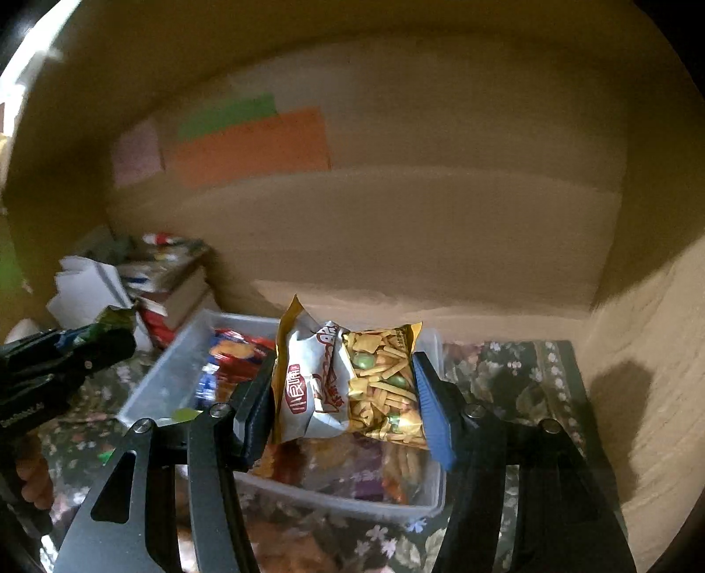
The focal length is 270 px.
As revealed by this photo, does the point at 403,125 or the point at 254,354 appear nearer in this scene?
the point at 403,125

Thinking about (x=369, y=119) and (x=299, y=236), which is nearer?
(x=369, y=119)

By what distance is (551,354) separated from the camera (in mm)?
254

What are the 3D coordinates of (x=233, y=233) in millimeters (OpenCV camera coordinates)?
(-139, -73, 313)

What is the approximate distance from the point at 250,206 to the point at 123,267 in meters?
0.216

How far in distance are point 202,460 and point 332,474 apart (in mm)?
156

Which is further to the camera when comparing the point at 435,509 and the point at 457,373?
the point at 457,373

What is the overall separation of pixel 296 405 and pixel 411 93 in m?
0.240

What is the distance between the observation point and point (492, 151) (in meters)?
0.190

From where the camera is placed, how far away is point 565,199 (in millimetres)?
186

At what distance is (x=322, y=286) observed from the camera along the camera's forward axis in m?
0.323

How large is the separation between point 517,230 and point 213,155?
33.4cm

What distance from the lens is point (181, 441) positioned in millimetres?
64

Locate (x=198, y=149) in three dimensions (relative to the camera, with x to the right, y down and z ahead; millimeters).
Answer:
(-174, -170, 255)

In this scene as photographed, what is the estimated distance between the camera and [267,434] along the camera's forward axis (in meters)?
0.082

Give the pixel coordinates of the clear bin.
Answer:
(159, 379)

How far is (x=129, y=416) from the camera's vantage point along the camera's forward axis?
0.160 m

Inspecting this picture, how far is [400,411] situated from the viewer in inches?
3.74
